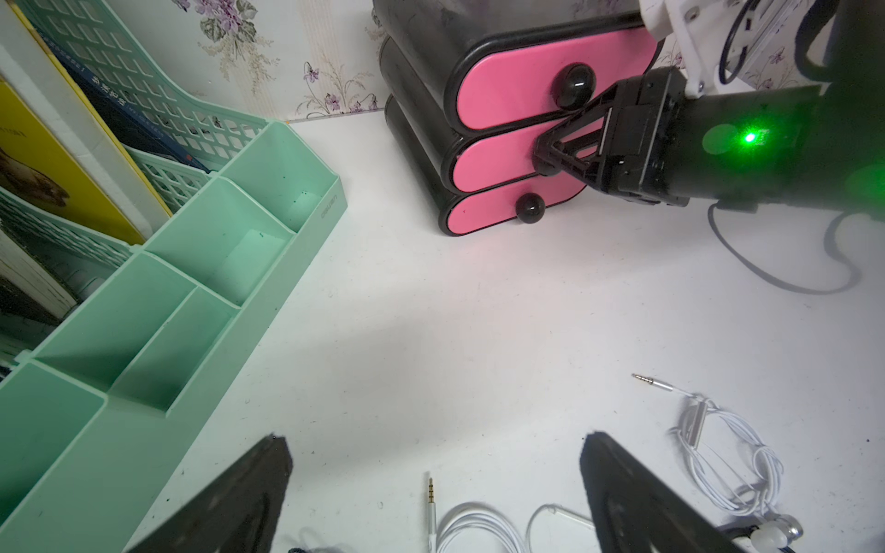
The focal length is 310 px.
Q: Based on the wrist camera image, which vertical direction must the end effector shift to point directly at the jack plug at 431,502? down
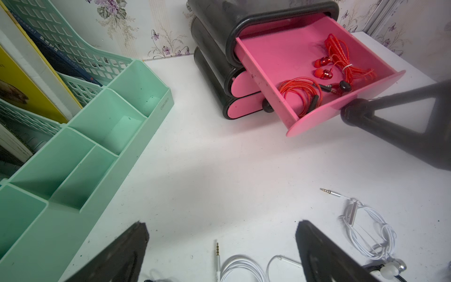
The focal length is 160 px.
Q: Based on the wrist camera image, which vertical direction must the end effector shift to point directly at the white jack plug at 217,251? down
